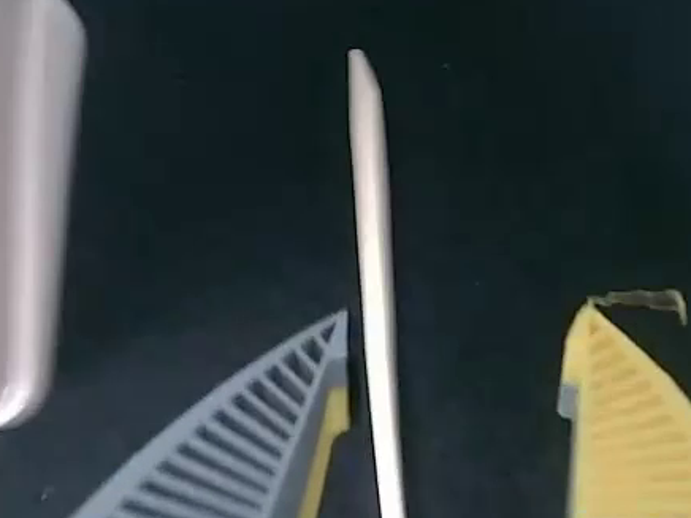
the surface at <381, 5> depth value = 20.3 centimeters
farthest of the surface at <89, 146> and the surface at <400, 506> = The surface at <89, 146>
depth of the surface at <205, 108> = 21.8 centimeters
